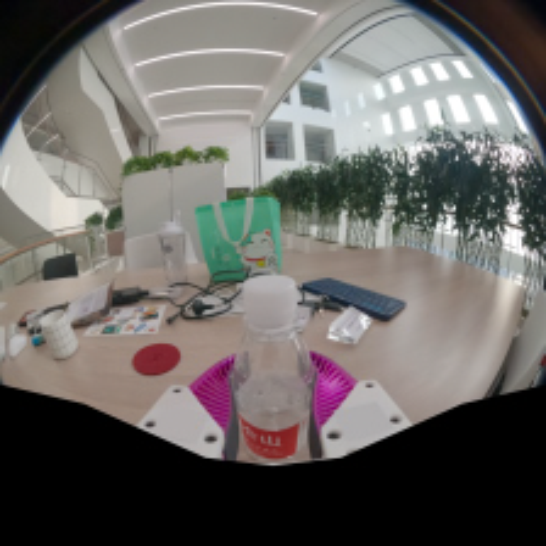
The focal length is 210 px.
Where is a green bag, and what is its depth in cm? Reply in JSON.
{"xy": [240, 235], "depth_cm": 61.9}
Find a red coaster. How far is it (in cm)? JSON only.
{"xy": [157, 359], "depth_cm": 28.4}
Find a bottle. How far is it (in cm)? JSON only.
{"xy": [274, 376], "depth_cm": 9.6}
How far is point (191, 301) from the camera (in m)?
0.497
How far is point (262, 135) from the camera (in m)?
5.596
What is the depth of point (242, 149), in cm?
590.5
